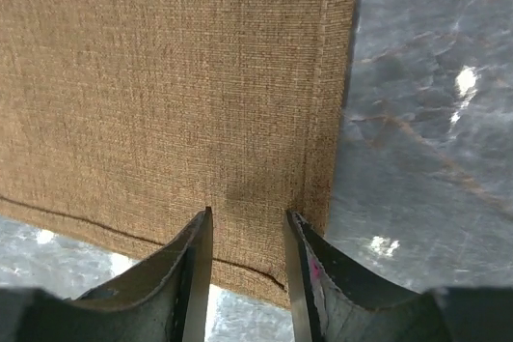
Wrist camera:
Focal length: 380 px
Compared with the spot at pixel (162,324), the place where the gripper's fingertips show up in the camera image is higher.
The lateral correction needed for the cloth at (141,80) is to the left.
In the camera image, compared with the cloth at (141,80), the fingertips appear lower.
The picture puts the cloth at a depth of 0.153m.
